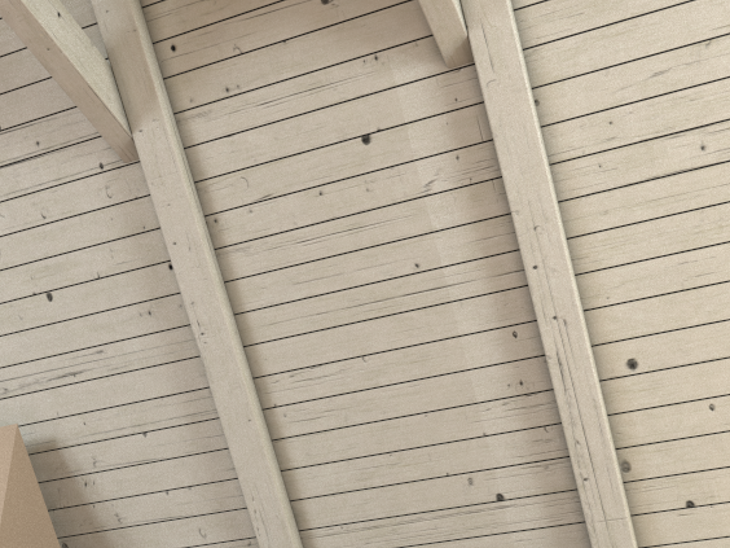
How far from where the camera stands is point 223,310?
2.01 meters

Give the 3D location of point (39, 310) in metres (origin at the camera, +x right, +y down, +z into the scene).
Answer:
(-0.62, 0.07, 2.14)

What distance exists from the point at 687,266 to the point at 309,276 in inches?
24.7

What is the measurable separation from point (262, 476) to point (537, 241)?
26.0 inches

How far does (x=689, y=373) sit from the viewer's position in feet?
6.16

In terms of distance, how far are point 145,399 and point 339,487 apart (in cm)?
41

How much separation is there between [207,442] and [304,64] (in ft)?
2.36

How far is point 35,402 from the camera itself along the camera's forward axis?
2.19 metres

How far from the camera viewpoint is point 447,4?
5.78ft

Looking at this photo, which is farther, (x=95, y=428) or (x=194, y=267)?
(x=95, y=428)

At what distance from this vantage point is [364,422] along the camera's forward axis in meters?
2.03

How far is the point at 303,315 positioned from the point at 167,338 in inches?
10.7

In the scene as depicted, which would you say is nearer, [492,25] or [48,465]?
[492,25]

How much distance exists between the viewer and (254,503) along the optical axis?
208 cm

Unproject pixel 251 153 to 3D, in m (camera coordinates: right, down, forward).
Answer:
(-0.20, -0.21, 1.98)

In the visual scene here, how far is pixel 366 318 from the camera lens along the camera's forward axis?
1989 millimetres

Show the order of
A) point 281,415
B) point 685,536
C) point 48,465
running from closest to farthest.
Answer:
point 685,536
point 281,415
point 48,465

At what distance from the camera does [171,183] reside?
1981 mm

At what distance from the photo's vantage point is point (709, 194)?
1813 mm

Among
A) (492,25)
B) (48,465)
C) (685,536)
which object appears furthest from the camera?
(48,465)

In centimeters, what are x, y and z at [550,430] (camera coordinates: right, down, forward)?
(32, 27, 195)

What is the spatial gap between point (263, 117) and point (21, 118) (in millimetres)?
466

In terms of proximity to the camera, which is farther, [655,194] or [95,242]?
[95,242]
